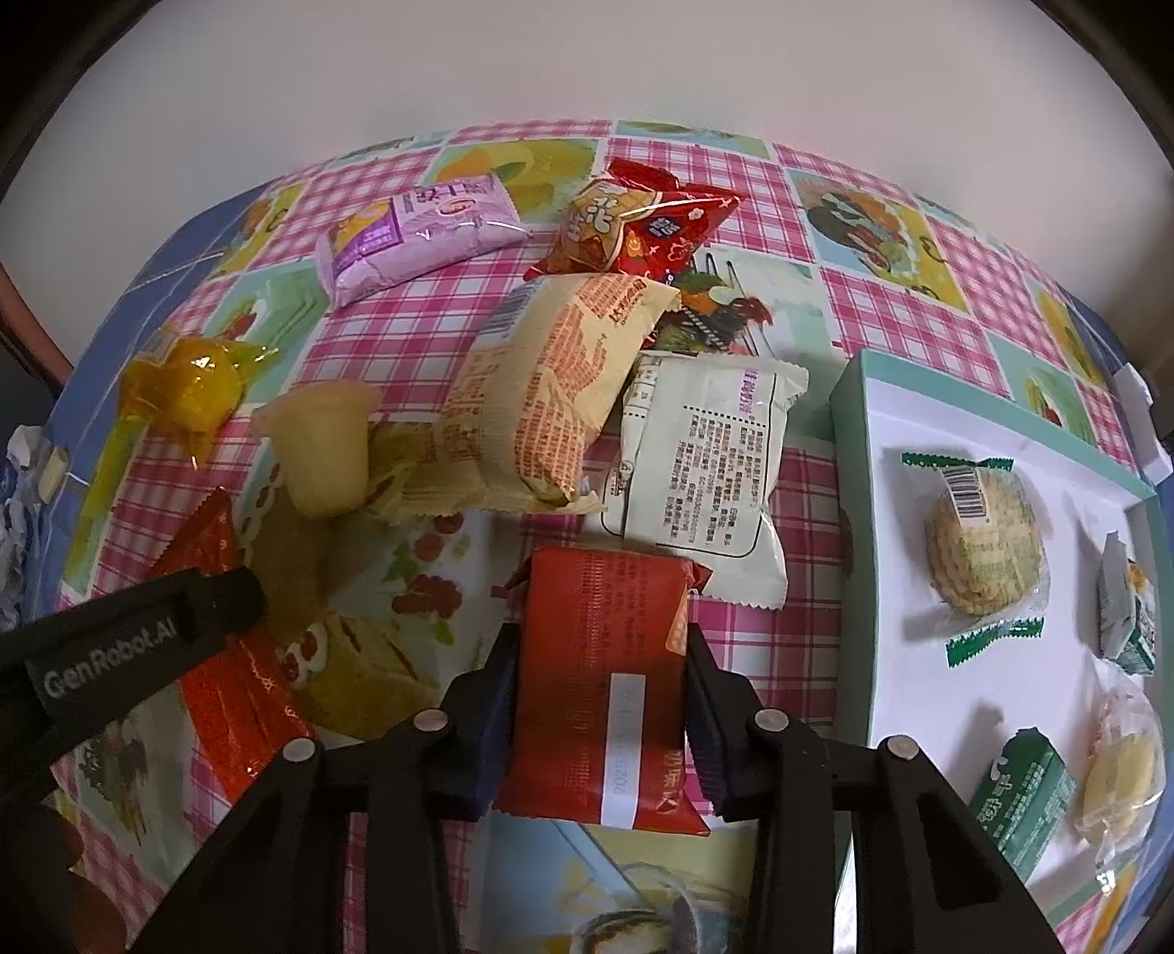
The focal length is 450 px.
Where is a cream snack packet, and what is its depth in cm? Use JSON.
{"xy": [540, 379], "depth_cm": 11.1}
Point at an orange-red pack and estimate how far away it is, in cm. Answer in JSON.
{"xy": [601, 671], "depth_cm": 9.9}
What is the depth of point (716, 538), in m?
0.13
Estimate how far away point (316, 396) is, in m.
0.12
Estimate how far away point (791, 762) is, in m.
0.06
